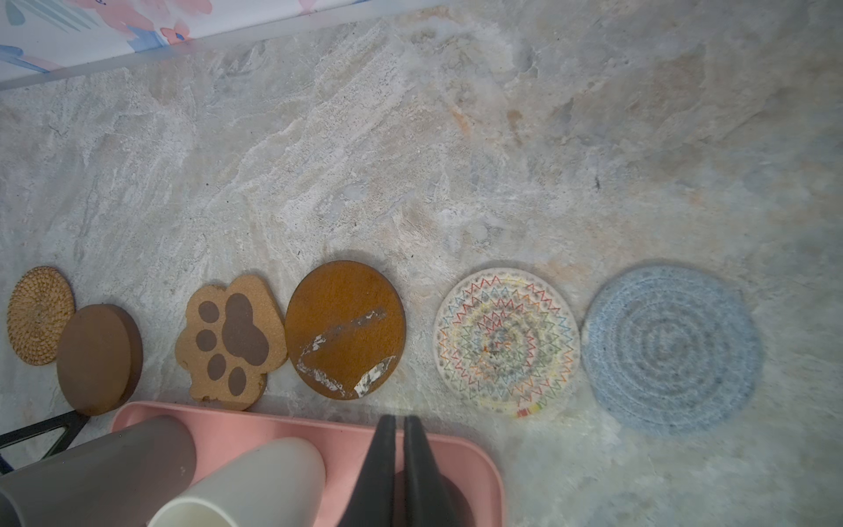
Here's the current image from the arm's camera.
In this shot, which object is closer to the gripper's fingertips, the grey-blue coaster at x=671, y=344 or the paw coaster at x=229, y=344?
grey-blue coaster
The spot occupied by the paw coaster at x=229, y=344 is where the wooden round at x=347, y=324 needs to end up; what move in the camera's left/right, up/down and forward/back directions gets it there? Measure in metres. Use signs: + is right and down and forward.
[-0.119, 0.024, 0.029]
